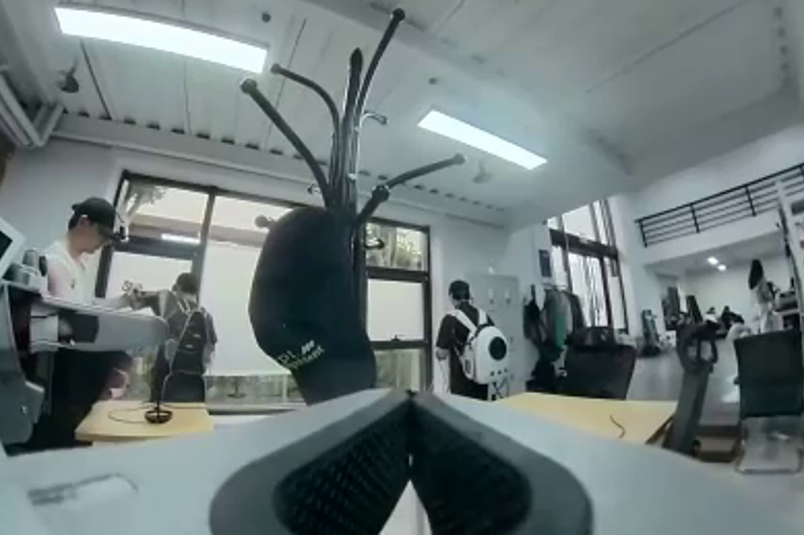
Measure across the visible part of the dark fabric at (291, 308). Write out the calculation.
Actual span ≈ 13.2 cm
Endpoints: (250, 317), (355, 295)
Apparent span = √((355 − 250)² + (317 − 295)²) = 107 px
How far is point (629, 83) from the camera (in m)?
1.947
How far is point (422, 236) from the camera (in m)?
4.187
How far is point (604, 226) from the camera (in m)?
5.072
